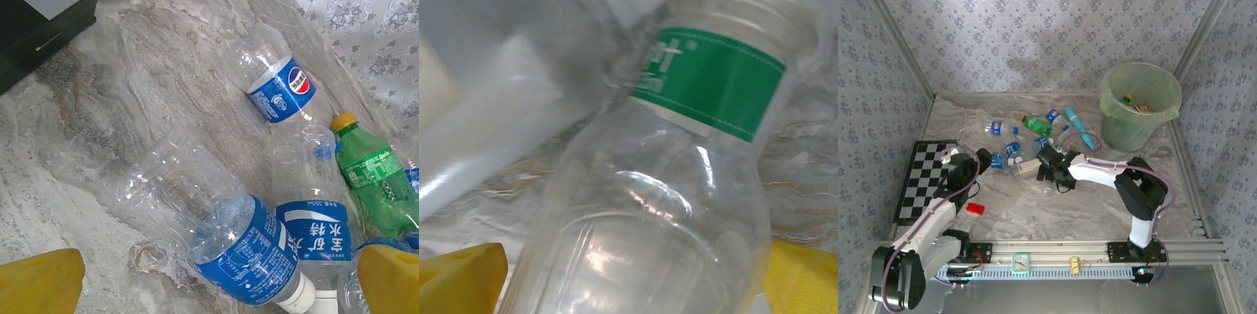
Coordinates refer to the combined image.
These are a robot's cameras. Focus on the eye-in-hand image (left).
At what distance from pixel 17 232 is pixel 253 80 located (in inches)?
8.46

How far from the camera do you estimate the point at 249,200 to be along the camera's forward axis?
0.596 feet

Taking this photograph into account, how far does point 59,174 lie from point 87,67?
8.6 centimetres

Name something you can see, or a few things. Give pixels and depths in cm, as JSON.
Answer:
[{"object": "blue-labelled bottle", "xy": [226, 236], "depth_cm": 16.5}]

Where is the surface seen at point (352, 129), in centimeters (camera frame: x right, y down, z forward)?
(18.4, -3.5, 34.6)

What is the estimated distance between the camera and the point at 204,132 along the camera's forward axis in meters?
0.251

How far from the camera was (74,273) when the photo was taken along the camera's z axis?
3.51 inches

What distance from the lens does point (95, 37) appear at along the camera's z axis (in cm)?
22.1

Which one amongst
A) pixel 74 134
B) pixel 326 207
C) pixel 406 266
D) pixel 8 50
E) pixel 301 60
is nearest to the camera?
pixel 406 266

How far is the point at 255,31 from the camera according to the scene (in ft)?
0.850

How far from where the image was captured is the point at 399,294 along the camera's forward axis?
2.84 inches

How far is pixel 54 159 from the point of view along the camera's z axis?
0.178m

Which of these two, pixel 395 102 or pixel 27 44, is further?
pixel 395 102

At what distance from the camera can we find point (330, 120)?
0.920ft

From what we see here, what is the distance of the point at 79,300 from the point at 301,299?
147 mm

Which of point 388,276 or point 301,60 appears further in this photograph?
point 301,60

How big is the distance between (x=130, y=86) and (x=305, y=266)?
0.199 metres

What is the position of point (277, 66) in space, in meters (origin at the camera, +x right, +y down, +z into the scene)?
(0.063, -0.084, 0.253)
